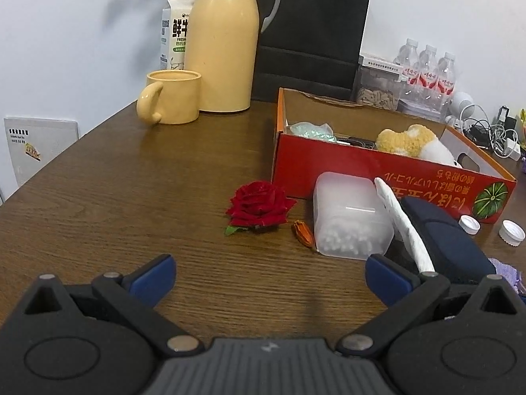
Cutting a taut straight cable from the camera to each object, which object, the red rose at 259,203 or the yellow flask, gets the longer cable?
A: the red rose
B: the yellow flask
B
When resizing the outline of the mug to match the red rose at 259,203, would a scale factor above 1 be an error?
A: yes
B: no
A
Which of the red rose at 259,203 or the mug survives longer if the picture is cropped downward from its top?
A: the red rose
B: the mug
A
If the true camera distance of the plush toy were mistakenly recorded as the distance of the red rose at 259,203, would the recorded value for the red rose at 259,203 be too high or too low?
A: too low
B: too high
B
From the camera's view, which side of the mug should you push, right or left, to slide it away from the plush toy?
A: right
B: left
A
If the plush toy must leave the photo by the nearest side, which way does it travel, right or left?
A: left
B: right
B
